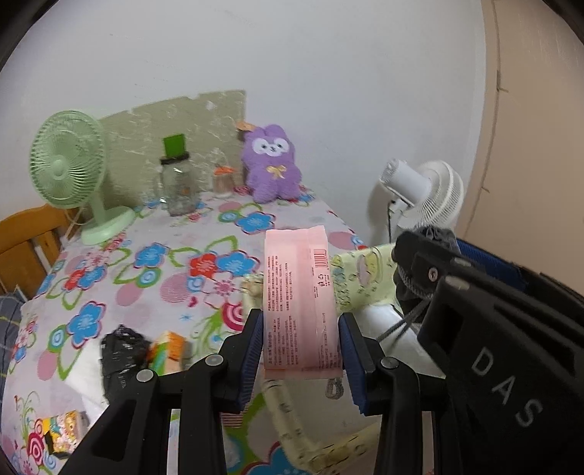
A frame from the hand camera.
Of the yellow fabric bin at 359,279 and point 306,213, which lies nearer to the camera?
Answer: the yellow fabric bin at 359,279
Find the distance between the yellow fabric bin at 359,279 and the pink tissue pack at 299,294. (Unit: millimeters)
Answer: about 140 millimetres
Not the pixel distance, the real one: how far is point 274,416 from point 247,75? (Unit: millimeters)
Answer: about 687 millimetres
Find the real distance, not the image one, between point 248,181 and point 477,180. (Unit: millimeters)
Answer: about 1051 millimetres
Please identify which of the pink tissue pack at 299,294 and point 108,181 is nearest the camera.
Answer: the pink tissue pack at 299,294
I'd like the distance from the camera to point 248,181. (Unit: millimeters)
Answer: about 569 millimetres
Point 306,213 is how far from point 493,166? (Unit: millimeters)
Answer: about 958 millimetres
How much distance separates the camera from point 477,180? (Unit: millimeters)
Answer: about 860 millimetres
